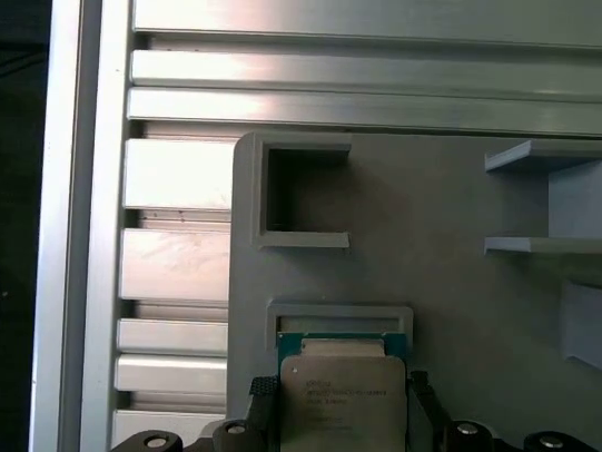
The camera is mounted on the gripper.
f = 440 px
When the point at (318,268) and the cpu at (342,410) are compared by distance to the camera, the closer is the cpu at (342,410).
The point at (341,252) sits 18.7 cm from the camera.
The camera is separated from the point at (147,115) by 19.9 cm.
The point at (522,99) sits 19.2 cm from the camera.
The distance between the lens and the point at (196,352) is 19.7 cm.
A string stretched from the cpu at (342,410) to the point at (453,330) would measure 6.6 cm.
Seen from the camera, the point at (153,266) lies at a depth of 19.8 cm.
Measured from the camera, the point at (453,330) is 18.5 cm away.
